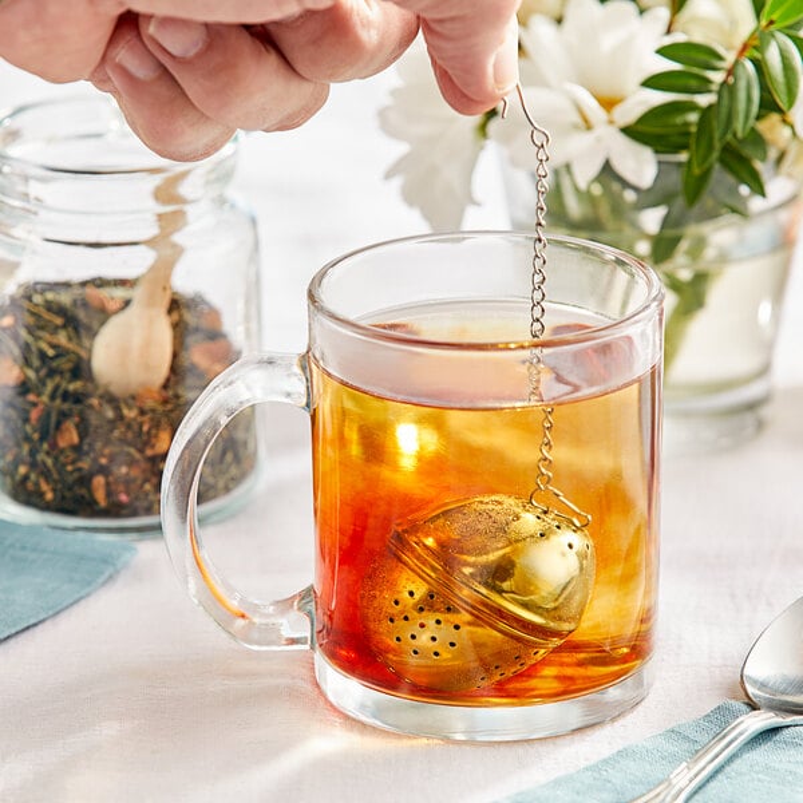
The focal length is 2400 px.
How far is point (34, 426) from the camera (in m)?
0.66
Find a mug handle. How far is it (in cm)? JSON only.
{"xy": [185, 503], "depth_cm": 56.8}
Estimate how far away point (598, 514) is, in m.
0.55
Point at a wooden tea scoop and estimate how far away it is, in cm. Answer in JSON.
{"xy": [142, 323], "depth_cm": 65.4}
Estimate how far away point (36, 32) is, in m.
0.52
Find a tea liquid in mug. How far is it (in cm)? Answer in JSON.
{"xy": [481, 462], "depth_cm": 53.4}
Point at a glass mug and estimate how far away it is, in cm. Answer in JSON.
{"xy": [459, 485], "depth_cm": 53.5}
